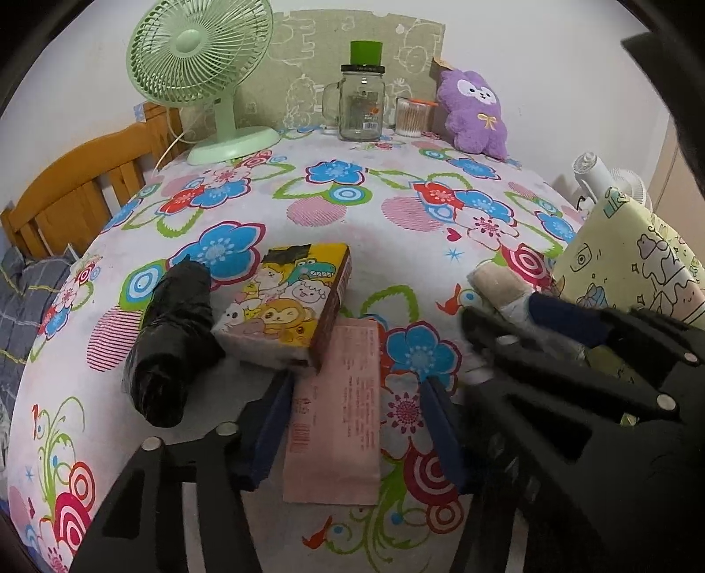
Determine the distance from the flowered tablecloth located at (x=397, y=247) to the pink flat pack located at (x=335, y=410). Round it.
I get 13 cm.

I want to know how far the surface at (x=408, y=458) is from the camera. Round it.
It's roughly 10 cm from the lens.

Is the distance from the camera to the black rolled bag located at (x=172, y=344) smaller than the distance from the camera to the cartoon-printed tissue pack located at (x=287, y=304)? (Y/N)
Y

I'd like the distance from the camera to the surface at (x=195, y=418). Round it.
About 11 cm from the camera.

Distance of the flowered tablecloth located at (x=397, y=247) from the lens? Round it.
20 cm from the camera.

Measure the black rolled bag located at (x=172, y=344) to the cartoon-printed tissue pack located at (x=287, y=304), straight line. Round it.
That's roughly 5 cm.

